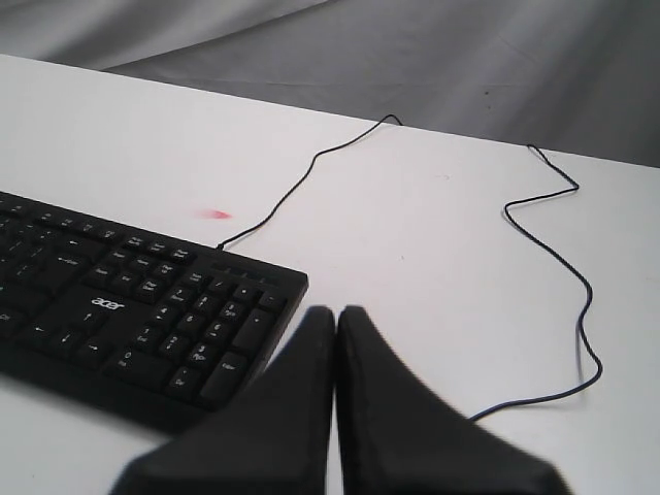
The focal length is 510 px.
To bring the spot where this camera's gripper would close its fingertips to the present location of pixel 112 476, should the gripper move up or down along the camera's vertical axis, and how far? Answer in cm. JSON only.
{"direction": "down", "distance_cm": 9.5}

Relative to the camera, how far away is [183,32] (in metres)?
1.24

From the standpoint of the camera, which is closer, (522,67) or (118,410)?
(118,410)

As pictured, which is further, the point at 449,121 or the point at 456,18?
the point at 449,121

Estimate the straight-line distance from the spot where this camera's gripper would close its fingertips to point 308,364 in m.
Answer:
0.04

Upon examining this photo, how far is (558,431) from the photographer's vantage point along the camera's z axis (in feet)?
1.03

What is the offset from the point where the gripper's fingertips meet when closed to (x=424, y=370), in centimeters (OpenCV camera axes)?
(6.3, 6.4, 22.3)

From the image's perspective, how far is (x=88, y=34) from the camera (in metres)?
1.26

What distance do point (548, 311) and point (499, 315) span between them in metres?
0.04

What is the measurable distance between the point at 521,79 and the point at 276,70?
0.57 metres

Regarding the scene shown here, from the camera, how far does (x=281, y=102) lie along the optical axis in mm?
1301

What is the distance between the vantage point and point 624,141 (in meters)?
1.15

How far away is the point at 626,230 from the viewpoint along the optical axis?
51.6 centimetres

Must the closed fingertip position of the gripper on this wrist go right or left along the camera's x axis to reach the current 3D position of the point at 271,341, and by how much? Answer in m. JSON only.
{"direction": "left", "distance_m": 0.038}

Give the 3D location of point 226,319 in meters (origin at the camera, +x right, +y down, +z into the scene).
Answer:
(-0.065, 0.059, 0.325)

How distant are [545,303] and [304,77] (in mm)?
972

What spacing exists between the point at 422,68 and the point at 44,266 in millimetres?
1011

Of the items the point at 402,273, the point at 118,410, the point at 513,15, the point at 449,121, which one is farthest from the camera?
the point at 449,121

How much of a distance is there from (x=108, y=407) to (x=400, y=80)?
3.515 ft

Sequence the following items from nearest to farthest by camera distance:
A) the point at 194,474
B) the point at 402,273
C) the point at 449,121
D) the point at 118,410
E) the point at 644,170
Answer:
the point at 194,474
the point at 118,410
the point at 402,273
the point at 644,170
the point at 449,121

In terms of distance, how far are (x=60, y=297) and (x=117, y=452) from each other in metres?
0.11

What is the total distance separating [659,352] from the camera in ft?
1.24

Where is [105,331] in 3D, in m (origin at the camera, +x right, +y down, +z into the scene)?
(-0.135, 0.064, 0.311)

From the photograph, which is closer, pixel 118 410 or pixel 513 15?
pixel 118 410

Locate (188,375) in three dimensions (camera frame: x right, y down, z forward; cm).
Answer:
(-8.0, 8.5, 28.9)

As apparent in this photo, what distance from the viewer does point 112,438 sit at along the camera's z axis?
0.919ft

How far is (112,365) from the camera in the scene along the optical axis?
291 millimetres
